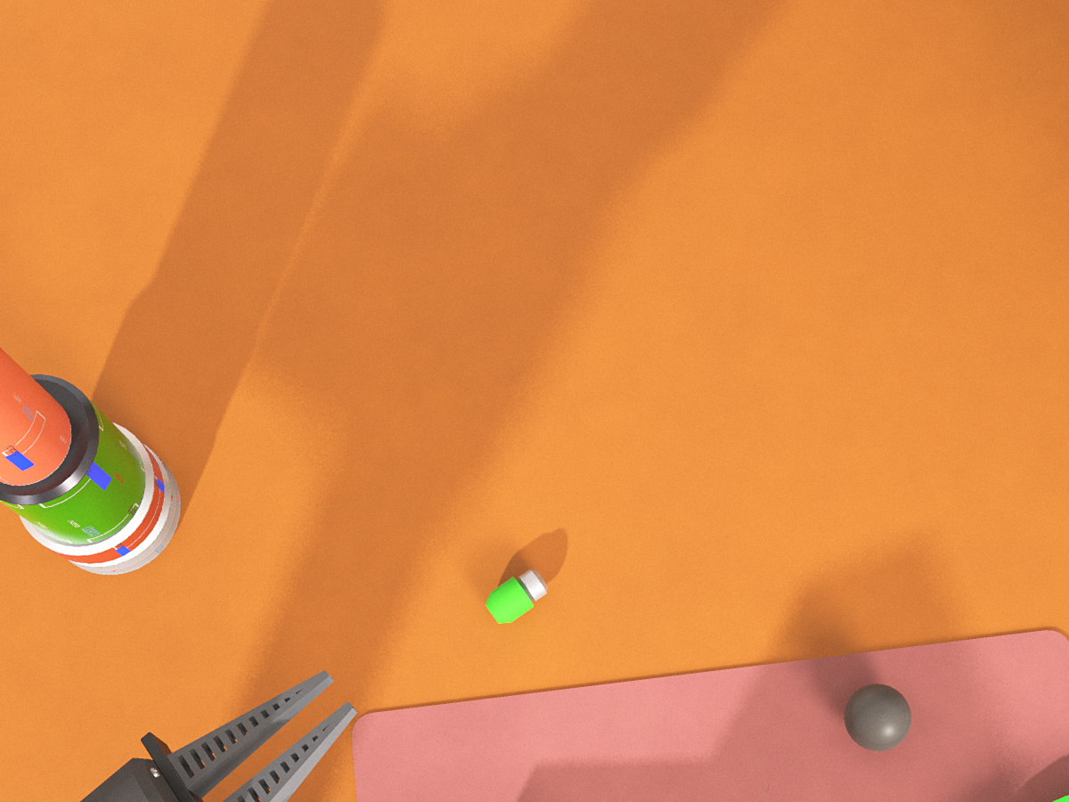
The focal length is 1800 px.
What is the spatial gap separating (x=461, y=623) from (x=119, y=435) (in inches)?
9.54

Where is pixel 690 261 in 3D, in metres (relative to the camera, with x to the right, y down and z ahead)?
(0.103, -0.092, 1.184)

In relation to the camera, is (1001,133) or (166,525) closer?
(166,525)

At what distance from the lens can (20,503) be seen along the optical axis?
0.97 meters

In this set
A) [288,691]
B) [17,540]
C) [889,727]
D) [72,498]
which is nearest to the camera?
[288,691]

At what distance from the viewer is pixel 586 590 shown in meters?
1.12

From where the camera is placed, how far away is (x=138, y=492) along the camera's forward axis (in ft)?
3.50

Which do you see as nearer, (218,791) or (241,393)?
(218,791)

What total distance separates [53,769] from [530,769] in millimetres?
294

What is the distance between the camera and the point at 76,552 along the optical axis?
3.532 feet

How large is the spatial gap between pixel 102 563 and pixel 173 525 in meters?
0.05

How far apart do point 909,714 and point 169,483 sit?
1.551ft

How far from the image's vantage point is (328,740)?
2.675ft

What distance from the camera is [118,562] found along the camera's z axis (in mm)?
1111

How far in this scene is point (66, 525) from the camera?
1024 mm

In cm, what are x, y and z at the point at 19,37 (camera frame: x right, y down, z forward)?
(-35.8, -25.3, 125.3)

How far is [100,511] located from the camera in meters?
1.03
